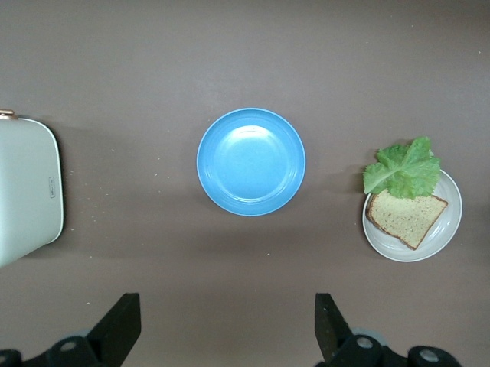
the white toaster near (x=31, y=190) offset from fingertips along pointing direction - 11.9 inches.
the blue plate near (x=250, y=152) offset from fingertips along pointing direction - 15.8 inches.
the blue plate near (x=250, y=152) sideways distance from gripper - 0.6 inches to the right.
the white toaster near (x=31, y=190) lateral position vs fingertips - 13.0 inches to the left.
the blue plate near (x=250, y=152) vert. offset from the gripper axis, wrist cam - 3.6 inches up.
